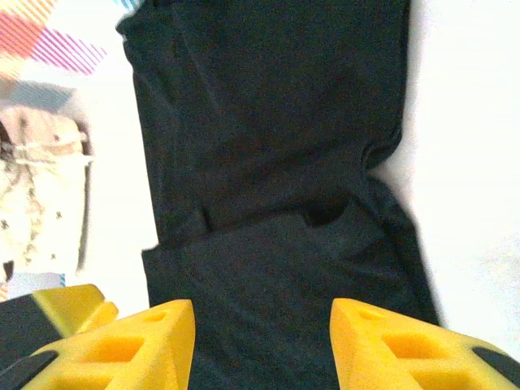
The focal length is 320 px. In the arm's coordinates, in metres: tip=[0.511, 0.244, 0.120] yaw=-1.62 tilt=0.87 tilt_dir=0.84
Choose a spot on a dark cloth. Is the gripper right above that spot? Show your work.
Dark cloth: at (270, 101)
Going straight down, the gripper lands at: (387, 269)
Error right in the image ≈ -0.076 m
Error up in the image ≈ 0.105 m
Image right, in the arm's axes = (cos(yaw), sin(yaw)) = (cos(-1.62), sin(-1.62)) = (-0.049, -0.999)
Image up, in the arm's axes = (-sin(yaw), cos(yaw)) = (0.999, -0.049)
Move = error right × image right + error up × image up = -0.076 × (-0.049, -0.999) + 0.105 × (0.999, -0.049) = (0.109, 0.071) m
Goal = tip + move = (0.511, 0.244) + (0.109, 0.071) = (0.620, 0.315) m
Length of the move = √(0.109² + 0.071²) = 0.130 m
Lined up (within 0.02 m)? 0.130 ≥ 0.02, so no
